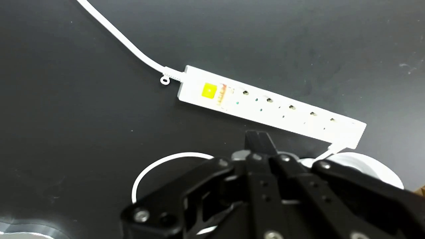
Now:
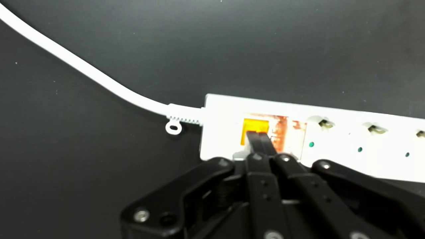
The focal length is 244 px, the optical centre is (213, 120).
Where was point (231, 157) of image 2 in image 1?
[196, 103]
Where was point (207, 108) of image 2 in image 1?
[186, 74]
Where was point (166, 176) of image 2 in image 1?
[154, 108]
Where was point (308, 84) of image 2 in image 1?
[243, 71]
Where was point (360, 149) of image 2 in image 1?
[261, 110]
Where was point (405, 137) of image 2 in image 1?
[283, 107]
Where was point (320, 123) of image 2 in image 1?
[243, 92]
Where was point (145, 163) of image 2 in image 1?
[143, 98]
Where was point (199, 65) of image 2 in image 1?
[185, 47]
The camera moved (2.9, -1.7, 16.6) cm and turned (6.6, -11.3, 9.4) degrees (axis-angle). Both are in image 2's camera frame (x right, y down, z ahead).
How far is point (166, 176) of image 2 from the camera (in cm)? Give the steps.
In image 1: (154, 108)
Lens distortion: small
Without the rotation = (154, 108) rotated by (-6.6, 11.3, -9.4) degrees = (204, 142)
Parallax in x = 204 - 166 = 38 px
Pixels from centre = 204 - 213 = -9 px
Depth = (focal length × move right - pixels from centre × move ahead) / parallax = (244 × 2.9 - (-9) × 16.6) / 38 = (707.6 - (-149.4)) / 38 = 857 / 38 = 22.6 cm
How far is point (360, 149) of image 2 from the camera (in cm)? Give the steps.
In image 1: (261, 110)
Lens distortion: small
Without the rotation = (261, 110) rotated by (-6.6, 11.3, -9.4) degrees = (313, 126)
Parallax in x = 313 - 360 = -47 px
Pixels from centre = 313 - 213 = 100 px
Depth = (focal length × move right - pixels from centre × move ahead) / parallax = (244 × 2.9 - 100 × 16.6) / (-47) = (707.6 - 1660) / (-47) = -952.4 / (-47) = 20.3 cm
